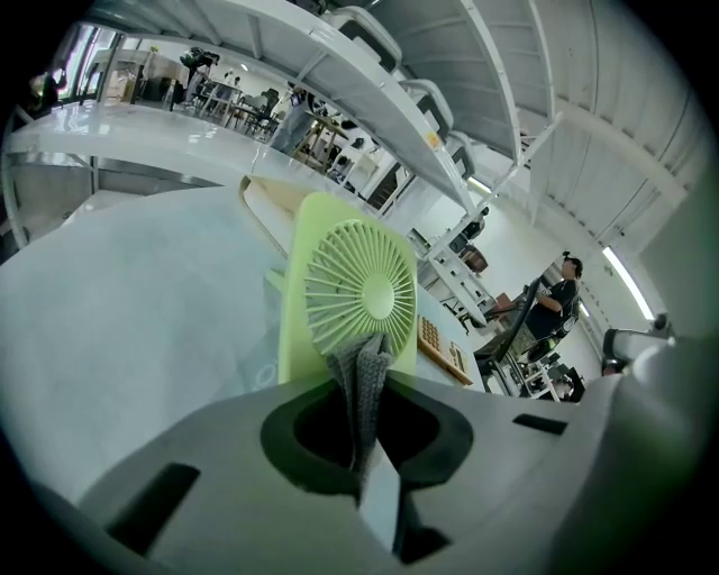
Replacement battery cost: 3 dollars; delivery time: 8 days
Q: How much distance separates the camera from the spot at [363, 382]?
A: About 3.1 inches
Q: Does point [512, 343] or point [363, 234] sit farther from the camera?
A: Point [512, 343]
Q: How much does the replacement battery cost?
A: The replacement battery costs 3 dollars.
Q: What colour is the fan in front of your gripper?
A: Light green.
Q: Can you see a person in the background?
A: Yes, you can.
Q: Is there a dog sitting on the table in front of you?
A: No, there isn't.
